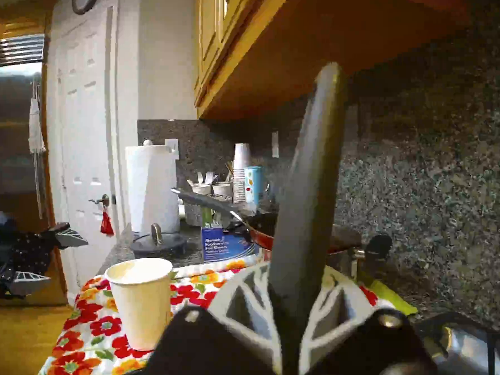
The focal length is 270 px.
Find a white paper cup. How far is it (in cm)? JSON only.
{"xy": [133, 296], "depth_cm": 31.6}
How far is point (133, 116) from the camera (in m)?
1.39
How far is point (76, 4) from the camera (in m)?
1.48
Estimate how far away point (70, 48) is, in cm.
155.6
